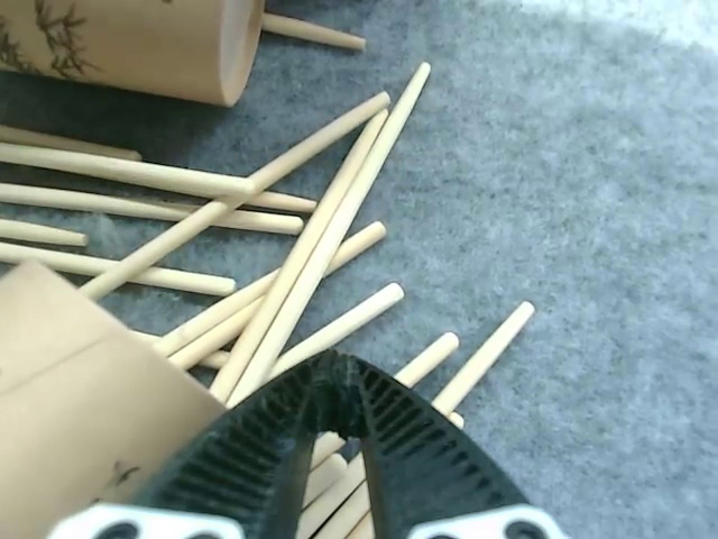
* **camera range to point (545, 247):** 162 millimetres
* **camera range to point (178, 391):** 94 millimetres
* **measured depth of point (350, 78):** 176 millimetres
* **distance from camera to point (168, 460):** 88 millimetres
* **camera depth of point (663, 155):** 173 millimetres
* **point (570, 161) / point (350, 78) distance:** 80 millimetres
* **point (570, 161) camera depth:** 171 millimetres
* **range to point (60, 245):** 154 millimetres
